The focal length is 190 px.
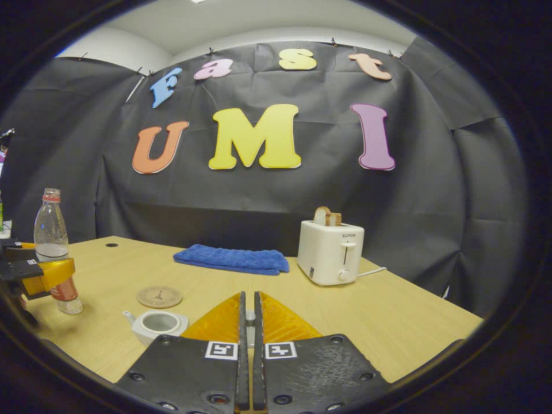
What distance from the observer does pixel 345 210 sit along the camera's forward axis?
629 millimetres

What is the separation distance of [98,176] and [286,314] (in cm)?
122.8

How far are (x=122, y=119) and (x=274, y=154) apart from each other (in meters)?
1.088

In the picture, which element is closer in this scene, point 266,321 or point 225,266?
point 266,321

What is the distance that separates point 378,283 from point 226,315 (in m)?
0.449

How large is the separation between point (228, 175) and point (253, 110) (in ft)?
1.111

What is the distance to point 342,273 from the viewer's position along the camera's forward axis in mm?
390

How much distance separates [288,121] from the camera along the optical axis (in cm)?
65.1

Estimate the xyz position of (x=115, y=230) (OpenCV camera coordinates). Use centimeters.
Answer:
(-87.3, 14.5, 71.3)

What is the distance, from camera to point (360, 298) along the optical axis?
329mm

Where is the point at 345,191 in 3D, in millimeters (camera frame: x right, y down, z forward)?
(247, -61, 619)

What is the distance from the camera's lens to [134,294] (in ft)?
0.803

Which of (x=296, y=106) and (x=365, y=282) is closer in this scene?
(x=365, y=282)

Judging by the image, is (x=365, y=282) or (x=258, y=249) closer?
(x=365, y=282)

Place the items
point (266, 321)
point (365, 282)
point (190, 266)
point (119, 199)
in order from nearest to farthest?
point (266, 321) < point (365, 282) < point (190, 266) < point (119, 199)

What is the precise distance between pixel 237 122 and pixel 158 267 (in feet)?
2.234

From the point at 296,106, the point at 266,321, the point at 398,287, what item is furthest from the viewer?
the point at 296,106

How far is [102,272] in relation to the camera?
0.908ft

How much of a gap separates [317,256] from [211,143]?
2.073 ft

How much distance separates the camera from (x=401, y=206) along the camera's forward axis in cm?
57.9

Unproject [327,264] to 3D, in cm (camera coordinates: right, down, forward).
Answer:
(12.4, 15.1, 40.1)

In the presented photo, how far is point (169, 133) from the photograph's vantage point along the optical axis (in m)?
0.733

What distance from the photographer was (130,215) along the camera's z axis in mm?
709
